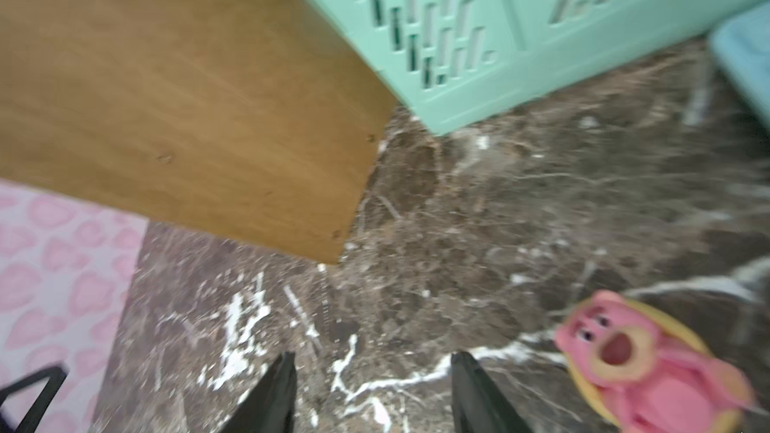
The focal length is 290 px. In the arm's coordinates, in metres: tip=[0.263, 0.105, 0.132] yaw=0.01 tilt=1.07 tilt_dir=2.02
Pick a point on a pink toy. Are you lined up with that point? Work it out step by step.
Pink toy: pixel (666, 389)
Where the gripper would land, going straight down: (494, 364)
Offset right in the image: about 0.076 m
Offset up in the image: about -0.006 m
Image right, in the arm's axes = (cos(yaw), sin(yaw)) = (cos(0.01), sin(0.01)) = (1.000, 0.010)
Image up, in the arm's axes = (-sin(yaw), cos(yaw)) = (-0.010, 1.000)
Move = offset right * image right + offset up * image up = 0.076 * (1.000, 0.010) + (-0.006) * (-0.010, 1.000) = (0.076, -0.005) m
Goal = tip + move = (0.263, 0.105) + (0.076, -0.005) = (0.339, 0.100) m
Length of the move = sqrt(0.076^2 + (-0.005)^2) = 0.076 m
Lined up (within 0.02 m)? 0.076 >= 0.02, so no
